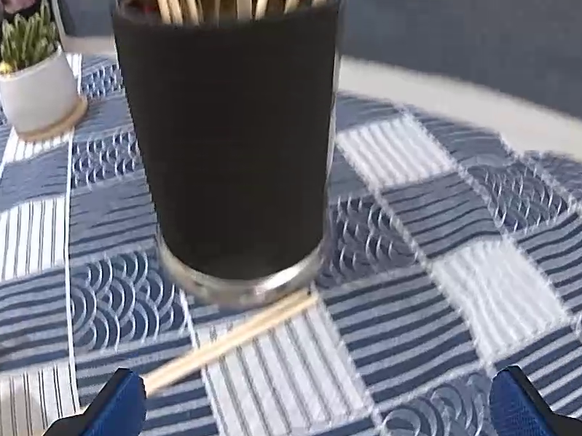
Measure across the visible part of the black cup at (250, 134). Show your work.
Physical size ≈ 9.3 cm
Opposite edges: (135, 129), (330, 139)
Size in the image = √((330 - 135)² + (139 - 129)²) = 195 px
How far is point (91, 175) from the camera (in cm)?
33.4
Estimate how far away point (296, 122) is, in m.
0.192
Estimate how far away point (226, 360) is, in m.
0.234
